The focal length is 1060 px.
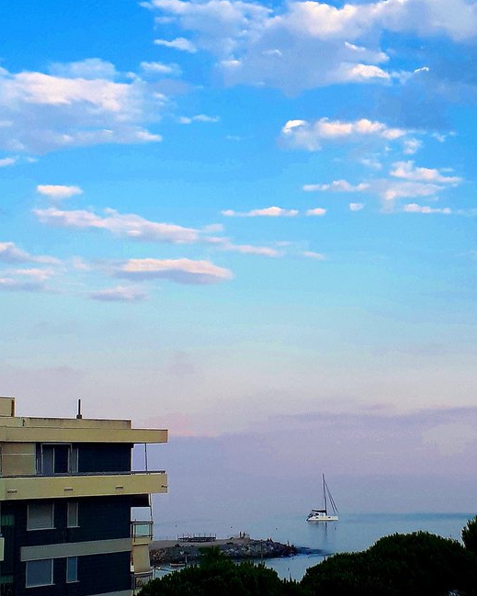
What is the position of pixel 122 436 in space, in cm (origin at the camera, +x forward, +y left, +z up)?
(4426, 472, -567)

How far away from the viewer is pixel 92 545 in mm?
42562

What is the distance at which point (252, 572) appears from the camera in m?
37.4

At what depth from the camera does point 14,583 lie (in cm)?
3955

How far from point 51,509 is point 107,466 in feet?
10.8

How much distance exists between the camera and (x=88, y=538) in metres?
42.7

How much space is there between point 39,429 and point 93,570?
640cm

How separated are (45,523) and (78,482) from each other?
192 centimetres

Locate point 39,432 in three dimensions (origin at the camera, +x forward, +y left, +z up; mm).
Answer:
(40659, 7448, -5010)

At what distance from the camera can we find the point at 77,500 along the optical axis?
138 ft

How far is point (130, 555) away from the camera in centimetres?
4473

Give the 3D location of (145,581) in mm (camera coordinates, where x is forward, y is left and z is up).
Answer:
(45966, 3889, -12000)

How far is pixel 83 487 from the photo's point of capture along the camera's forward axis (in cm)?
4192

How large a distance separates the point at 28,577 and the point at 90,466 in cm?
492

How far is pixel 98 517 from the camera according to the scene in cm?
4313

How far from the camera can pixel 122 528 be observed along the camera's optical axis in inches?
1742
